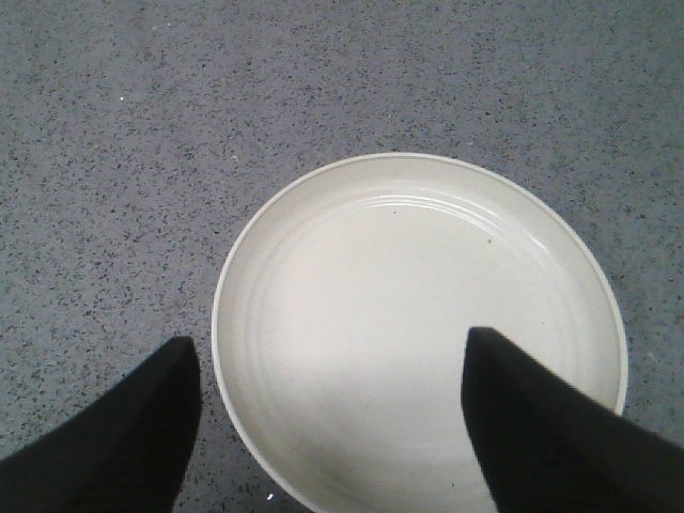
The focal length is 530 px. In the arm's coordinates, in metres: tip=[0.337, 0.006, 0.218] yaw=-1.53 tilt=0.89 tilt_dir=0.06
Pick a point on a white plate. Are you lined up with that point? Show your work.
White plate: at (357, 280)
Spot straight below the gripper: (325, 451)
Gap right in the picture ≈ 0.017 m
Gap up in the picture ≈ 0.088 m
Picture right, in the arm's axes = (cos(yaw), sin(yaw)) = (cos(-1.53), sin(-1.53)) = (0.041, -0.999)
Picture up, in the arm's axes = (-sin(yaw), cos(yaw)) = (0.999, 0.041)
Move = gap right × picture right + gap up × picture up = 0.017 × (0.041, -0.999) + 0.088 × (0.999, 0.041) = (0.089, -0.013) m
New position = tip + move = (0.337, 0.006) + (0.089, -0.013) = (0.426, -0.007) m
Length of the move = √(0.089² + (-0.013)²) = 0.090 m
Lined up (within 0.02 m)? 0.090 ≥ 0.02, so no
